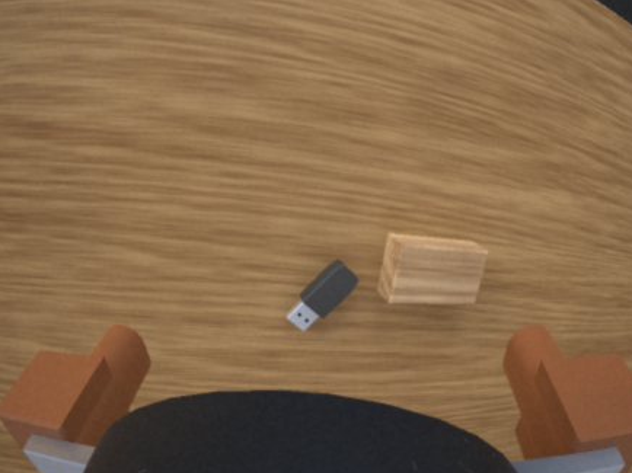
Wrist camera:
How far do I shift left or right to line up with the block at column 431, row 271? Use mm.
Measured sideways from the fingers, the position of the block at column 431, row 271 is 48 millimeters to the right.
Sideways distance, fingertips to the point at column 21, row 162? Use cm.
Lining my fingers up with the point at column 21, row 162 takes a sideways move of 14 centimeters to the left.
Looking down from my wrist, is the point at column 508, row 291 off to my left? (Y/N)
N
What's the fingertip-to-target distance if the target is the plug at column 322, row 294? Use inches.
The separation between the fingertips and the plug at column 322, row 294 measures 3 inches.
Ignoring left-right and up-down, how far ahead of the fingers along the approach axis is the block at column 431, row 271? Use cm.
Depth-wise, along the approach, the block at column 431, row 271 lies in front of the fingers by 9 centimeters.
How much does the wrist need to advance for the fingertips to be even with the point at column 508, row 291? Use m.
Ignoring sideways offset, the point at column 508, row 291 is ahead of the fingertips along the gripper's axis by 0.12 meters.
